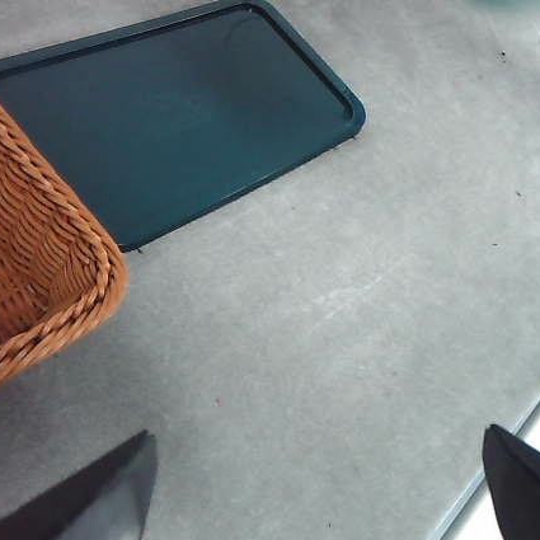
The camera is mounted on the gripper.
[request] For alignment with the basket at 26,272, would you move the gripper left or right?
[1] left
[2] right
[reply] [1]
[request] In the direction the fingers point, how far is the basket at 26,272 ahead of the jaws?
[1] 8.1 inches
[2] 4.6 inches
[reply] [1]
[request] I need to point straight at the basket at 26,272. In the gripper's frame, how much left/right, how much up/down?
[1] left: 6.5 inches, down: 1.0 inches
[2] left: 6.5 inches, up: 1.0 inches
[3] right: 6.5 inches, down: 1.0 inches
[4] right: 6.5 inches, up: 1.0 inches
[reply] [1]
